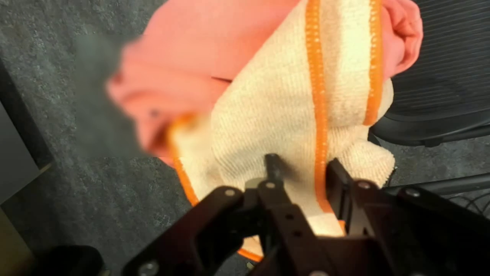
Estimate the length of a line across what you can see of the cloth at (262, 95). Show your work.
Actual span ~ 15.1 cm
Endpoints: (121, 64), (376, 120)
Span in the image = sqrt((376 - 121)**2 + (120 - 64)**2) = 261 px
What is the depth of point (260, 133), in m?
0.145
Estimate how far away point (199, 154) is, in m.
0.153
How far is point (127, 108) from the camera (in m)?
0.176
